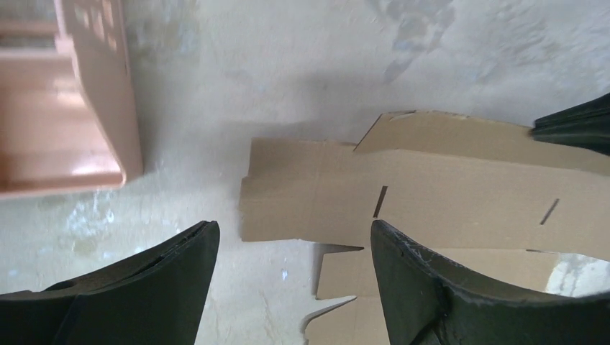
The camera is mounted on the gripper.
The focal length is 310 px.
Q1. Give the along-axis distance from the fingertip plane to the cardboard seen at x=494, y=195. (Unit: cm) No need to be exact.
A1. 8 cm

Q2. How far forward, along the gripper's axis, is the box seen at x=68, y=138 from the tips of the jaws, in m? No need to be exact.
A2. 0.07 m

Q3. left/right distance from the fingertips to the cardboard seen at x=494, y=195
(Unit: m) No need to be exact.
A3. Right: 0.17 m

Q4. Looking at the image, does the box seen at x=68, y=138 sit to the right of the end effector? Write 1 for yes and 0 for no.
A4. 0

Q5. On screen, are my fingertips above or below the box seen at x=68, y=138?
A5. Below

